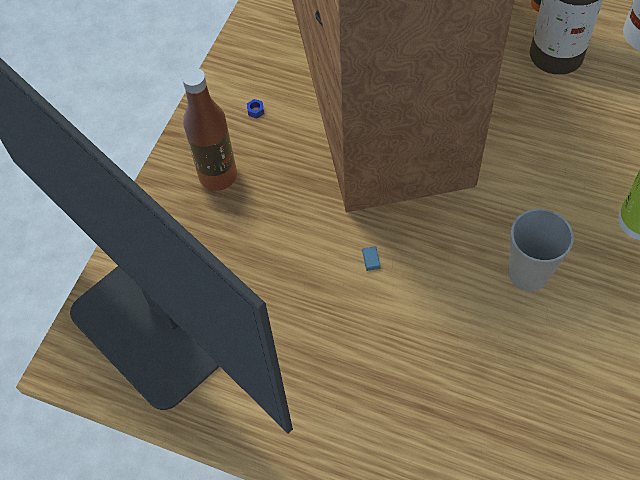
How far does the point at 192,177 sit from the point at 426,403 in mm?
498

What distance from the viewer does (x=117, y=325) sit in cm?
125.0

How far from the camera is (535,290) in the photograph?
1259mm

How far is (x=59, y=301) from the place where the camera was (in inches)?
90.52

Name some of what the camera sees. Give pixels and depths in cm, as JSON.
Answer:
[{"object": "block", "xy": [371, 258], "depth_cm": 128.5}, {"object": "bottle", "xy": [207, 134], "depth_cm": 124.4}]

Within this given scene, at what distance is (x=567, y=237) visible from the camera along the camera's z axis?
3.906 ft

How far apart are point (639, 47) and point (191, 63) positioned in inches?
60.07

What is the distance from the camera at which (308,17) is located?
4.413 ft

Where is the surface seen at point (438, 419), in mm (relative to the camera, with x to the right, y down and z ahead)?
(155, 235, 1175)

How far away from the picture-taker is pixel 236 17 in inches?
60.56

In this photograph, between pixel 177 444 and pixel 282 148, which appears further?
pixel 282 148

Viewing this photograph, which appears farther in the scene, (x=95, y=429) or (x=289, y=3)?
(x=95, y=429)

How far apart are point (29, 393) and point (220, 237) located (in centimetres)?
34.3

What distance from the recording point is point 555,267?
1.191 meters

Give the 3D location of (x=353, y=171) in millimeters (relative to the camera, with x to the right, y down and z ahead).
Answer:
(47, -95, 1247)

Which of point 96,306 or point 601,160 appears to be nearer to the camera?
point 96,306

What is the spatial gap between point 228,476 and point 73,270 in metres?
0.694

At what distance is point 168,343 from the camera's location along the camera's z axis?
1.233 m
